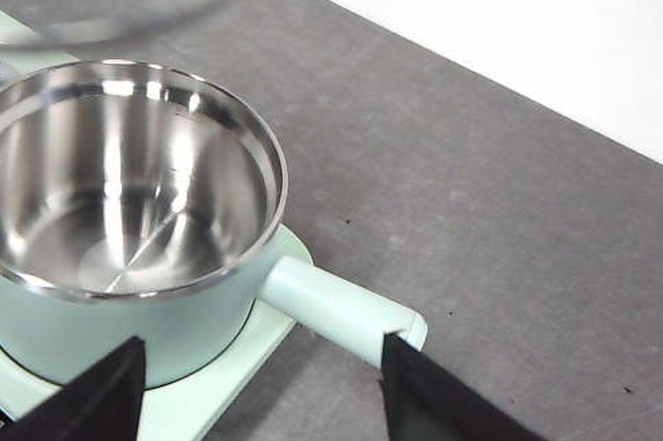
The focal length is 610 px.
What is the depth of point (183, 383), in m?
0.312
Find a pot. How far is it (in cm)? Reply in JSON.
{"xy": [114, 190], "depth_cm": 36.1}
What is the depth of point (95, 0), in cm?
64.0
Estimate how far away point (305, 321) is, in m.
0.292
